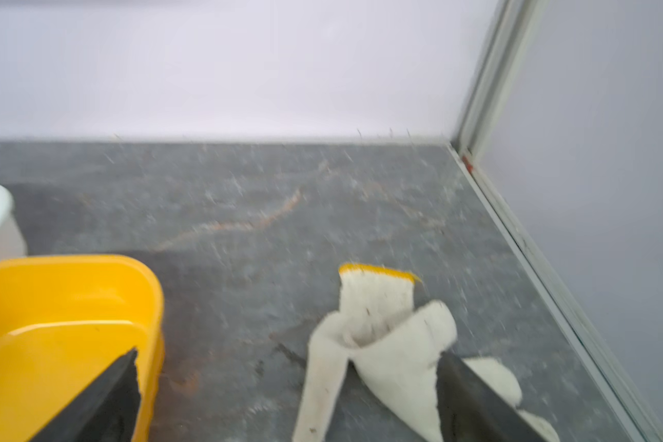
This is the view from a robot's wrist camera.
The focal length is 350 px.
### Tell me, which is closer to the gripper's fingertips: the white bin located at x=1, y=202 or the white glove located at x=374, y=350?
The white glove.

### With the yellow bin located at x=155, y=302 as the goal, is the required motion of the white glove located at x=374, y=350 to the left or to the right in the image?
Left.

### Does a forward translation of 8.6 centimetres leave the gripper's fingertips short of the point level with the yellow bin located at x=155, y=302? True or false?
True.

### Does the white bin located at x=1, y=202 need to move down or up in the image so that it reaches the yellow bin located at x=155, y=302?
Down.

